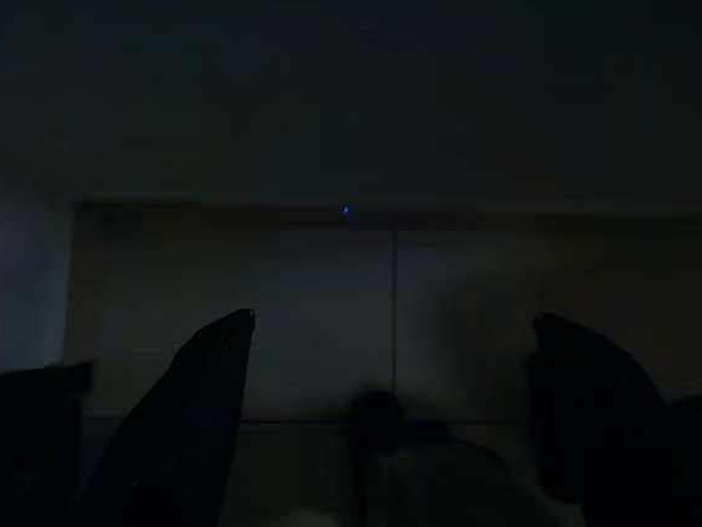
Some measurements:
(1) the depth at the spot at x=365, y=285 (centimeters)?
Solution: Measured from the camera, the spot at x=365, y=285 is 63.5 cm away.
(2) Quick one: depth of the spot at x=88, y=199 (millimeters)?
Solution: Seen from the camera, the spot at x=88, y=199 lies at a depth of 602 mm.
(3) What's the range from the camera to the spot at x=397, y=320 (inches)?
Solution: Measured from the camera, the spot at x=397, y=320 is 25.0 in away.
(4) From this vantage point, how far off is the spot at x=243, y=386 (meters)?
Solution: Looking through the camera, the spot at x=243, y=386 is about 0.102 m away.
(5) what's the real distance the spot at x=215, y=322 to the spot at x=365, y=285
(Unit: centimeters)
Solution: The 3D distance between the spot at x=215, y=322 and the spot at x=365, y=285 comes to 53.8 cm.
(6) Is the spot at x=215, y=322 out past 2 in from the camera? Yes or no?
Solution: yes
